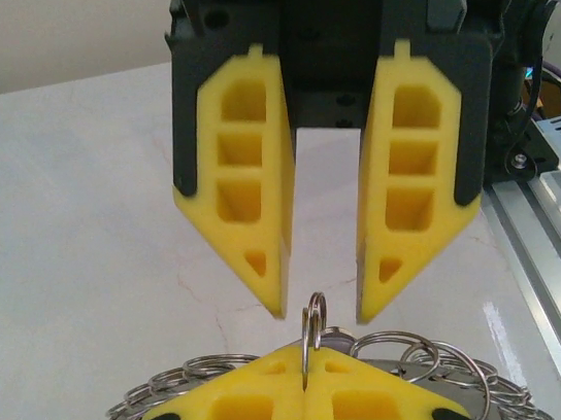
Now find how far the point at (529, 77) is from the point at (225, 68).
Options: 105.9 cm | 44.8 cm | 68.9 cm | 162.8 cm
44.8 cm

Now find how far the point at (420, 31) is from the point at (441, 35).
0.5 cm

Now find how far the point at (188, 260) is from the point at (548, 133).
Options: 24.2 cm | 36.6 cm
36.6 cm

Can you tell how far the point at (420, 31) is from the camera?
Options: 9.4 cm | 2.0 cm | 20.5 cm | 4.3 cm
9.4 cm

the camera and the point at (188, 260) more than 20 cm apart?
Options: Yes | No
Yes

For my depth test, please say which of the point at (61, 299) and the point at (441, 35) is the farther object.
Options: the point at (61, 299) | the point at (441, 35)
the point at (61, 299)

